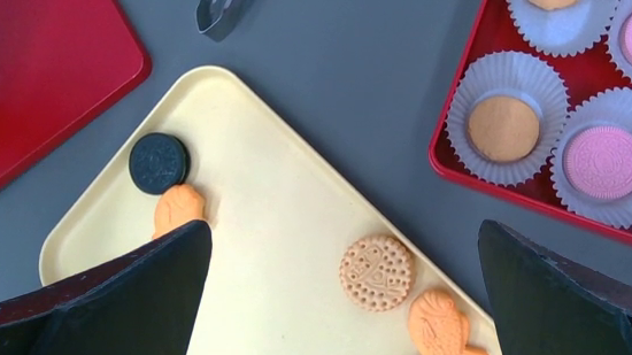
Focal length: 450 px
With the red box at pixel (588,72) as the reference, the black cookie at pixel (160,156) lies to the left in the picture.
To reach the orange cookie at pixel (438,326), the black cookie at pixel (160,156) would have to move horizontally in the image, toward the right.
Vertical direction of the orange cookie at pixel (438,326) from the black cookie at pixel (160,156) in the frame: down
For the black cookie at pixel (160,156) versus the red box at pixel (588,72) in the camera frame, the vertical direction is down.
